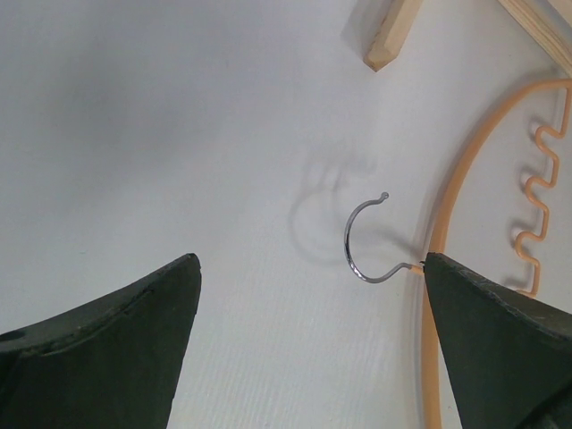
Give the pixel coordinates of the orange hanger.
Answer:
[447, 208]

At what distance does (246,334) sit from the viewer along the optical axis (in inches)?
8.37

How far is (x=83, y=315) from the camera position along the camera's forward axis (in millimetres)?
89

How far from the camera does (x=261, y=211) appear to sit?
221 mm

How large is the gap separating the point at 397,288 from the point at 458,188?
0.092 m

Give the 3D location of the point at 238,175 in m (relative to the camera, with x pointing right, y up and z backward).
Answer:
(-0.026, 0.022, -0.218)

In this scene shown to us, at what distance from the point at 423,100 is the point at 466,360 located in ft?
0.705

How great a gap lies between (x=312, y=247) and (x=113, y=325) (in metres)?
0.156

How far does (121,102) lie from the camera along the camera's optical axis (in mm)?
199

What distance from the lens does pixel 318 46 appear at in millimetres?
245

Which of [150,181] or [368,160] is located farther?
[368,160]

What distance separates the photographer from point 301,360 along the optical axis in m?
0.223

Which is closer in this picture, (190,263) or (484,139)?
(190,263)

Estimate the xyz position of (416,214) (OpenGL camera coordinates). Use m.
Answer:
(0.092, 0.000, -0.264)

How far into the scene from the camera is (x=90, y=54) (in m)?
0.196

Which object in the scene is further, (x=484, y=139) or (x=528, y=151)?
(x=528, y=151)

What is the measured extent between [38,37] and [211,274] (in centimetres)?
13.9

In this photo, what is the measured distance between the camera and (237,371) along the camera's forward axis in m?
0.209
